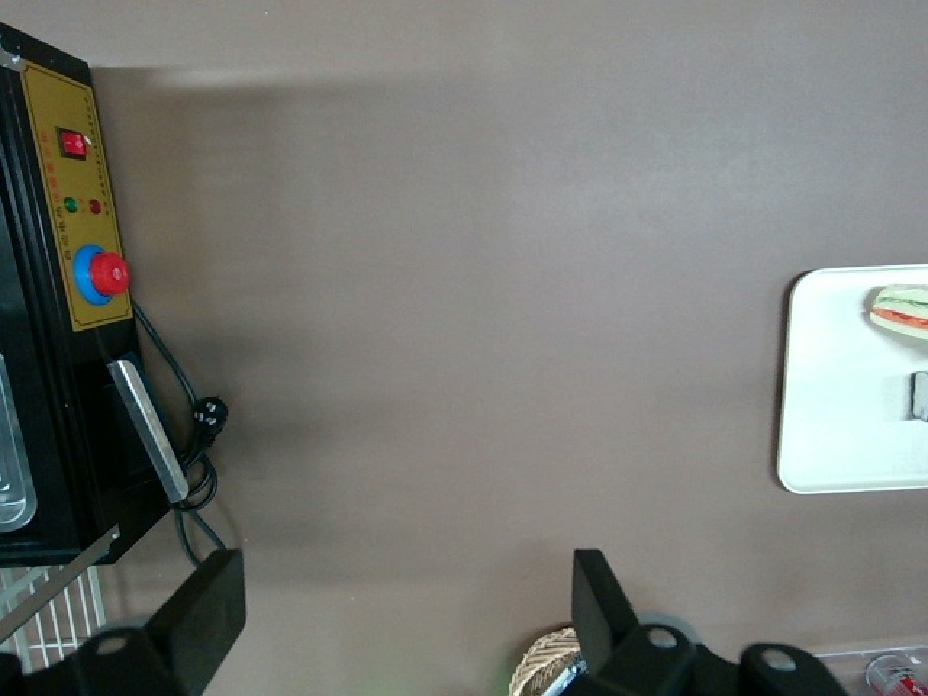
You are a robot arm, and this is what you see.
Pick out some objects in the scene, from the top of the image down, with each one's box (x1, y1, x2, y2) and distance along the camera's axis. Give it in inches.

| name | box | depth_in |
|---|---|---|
| white tray | [777, 265, 928, 494] | 25.0 |
| gray plastic object | [0, 354, 36, 534] | 18.0 |
| white wire rack | [0, 567, 106, 673] | 25.6 |
| wicker basket | [509, 628, 586, 696] | 25.7 |

